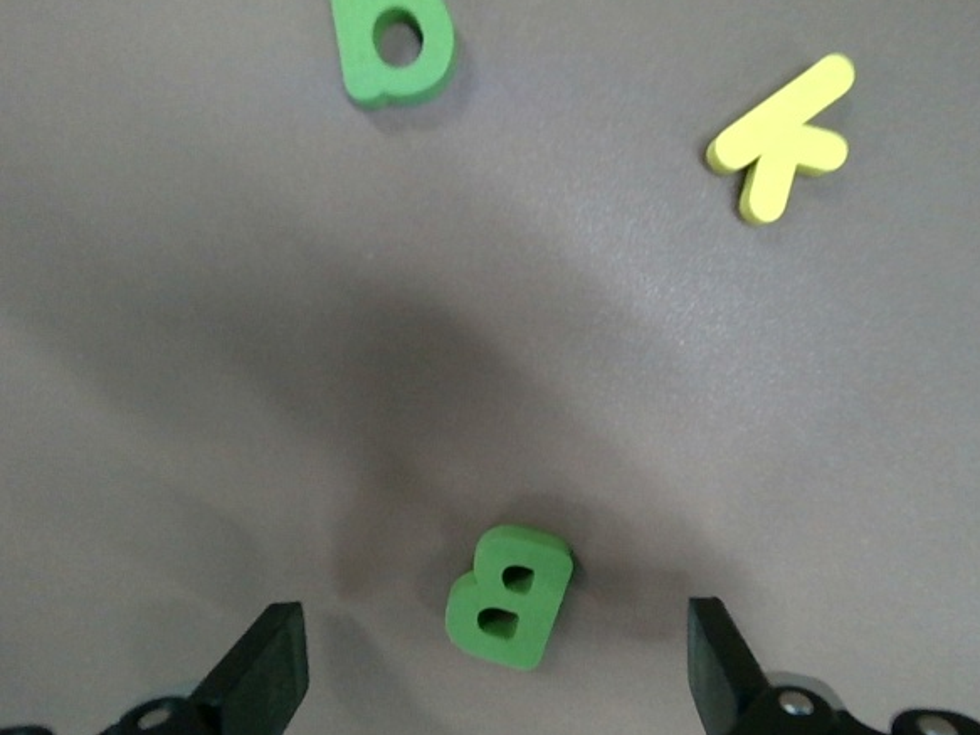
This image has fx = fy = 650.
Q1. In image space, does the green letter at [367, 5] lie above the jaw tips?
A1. yes

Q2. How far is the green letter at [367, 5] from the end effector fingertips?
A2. 0.14 m

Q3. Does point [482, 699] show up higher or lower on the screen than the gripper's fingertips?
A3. lower

